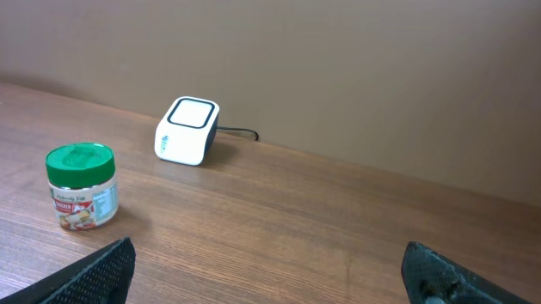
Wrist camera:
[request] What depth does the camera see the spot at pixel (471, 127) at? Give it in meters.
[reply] 0.552
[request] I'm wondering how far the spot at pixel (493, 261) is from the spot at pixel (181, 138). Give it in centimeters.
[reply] 51.3
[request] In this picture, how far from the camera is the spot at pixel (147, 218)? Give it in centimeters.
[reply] 35.8
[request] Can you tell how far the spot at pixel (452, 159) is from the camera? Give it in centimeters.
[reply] 58.5
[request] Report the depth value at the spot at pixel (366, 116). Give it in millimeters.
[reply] 581
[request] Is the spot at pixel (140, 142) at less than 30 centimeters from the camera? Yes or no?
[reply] no
